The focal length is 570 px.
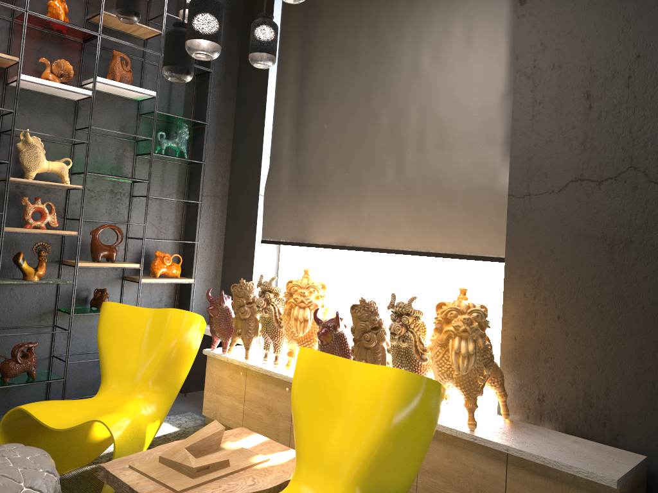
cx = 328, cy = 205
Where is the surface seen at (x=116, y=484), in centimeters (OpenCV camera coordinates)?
(-89, 117, 237)

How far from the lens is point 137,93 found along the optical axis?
14.5 ft

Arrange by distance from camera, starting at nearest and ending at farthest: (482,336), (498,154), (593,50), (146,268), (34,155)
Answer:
1. (482,336)
2. (593,50)
3. (498,154)
4. (34,155)
5. (146,268)

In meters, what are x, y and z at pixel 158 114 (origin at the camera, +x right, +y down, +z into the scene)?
(-1.38, -0.73, 4.59)

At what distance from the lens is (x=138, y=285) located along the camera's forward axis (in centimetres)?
438

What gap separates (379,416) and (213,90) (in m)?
3.57

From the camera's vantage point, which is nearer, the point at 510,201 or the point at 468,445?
the point at 468,445

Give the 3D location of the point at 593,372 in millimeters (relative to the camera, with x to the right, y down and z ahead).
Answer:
(1227, 777, 2637)

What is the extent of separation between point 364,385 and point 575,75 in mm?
1834

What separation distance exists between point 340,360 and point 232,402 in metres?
1.74

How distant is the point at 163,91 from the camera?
4.81m

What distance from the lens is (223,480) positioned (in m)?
2.42

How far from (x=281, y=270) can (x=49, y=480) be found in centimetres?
274

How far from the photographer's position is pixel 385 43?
399 cm

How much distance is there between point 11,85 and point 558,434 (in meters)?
4.00

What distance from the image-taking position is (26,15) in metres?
3.78

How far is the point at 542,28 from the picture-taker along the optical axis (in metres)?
2.97

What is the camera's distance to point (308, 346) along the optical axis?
336 centimetres

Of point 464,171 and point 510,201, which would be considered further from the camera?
point 464,171

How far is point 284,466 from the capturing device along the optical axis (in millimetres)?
2611

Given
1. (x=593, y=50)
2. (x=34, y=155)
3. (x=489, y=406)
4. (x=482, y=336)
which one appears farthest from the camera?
(x=34, y=155)

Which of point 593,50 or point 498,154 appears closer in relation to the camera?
point 593,50

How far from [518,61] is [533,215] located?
2.73 ft
